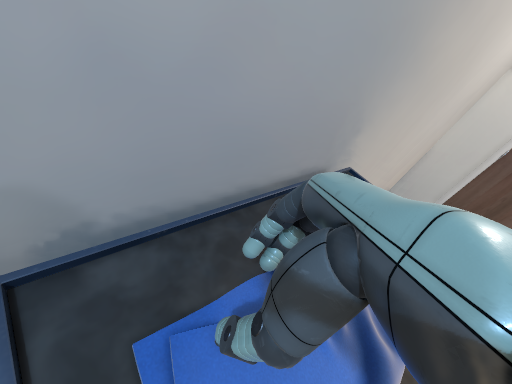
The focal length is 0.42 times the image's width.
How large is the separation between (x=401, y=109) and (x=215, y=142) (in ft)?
2.277

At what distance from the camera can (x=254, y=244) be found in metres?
0.211

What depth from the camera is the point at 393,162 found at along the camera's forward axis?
1389 mm

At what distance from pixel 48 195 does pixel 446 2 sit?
26.96 inches

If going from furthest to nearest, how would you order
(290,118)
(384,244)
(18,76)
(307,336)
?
(290,118)
(18,76)
(307,336)
(384,244)

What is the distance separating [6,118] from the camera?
15.2cm

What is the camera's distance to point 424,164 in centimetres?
240.5

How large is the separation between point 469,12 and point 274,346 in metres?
0.807

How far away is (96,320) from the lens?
0.193 metres

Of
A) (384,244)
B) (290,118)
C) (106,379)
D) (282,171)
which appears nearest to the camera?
(384,244)

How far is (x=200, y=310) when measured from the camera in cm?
22.4

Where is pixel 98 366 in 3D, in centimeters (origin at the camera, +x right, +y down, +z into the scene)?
(-12.0, 13.3, 17.3)

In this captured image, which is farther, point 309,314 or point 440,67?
point 440,67

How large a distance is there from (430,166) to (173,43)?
9.486 feet

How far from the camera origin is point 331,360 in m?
0.232

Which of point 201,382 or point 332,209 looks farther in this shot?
point 201,382

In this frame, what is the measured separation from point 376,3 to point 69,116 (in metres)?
0.384

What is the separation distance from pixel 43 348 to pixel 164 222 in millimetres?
188

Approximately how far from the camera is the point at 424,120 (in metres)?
1.088

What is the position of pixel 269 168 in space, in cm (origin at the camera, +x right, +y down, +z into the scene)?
(2.6, -4.5, 43.5)

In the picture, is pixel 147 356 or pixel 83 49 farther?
pixel 147 356

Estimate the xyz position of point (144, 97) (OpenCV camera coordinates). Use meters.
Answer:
(-0.097, -0.083, 0.199)

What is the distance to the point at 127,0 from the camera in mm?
150
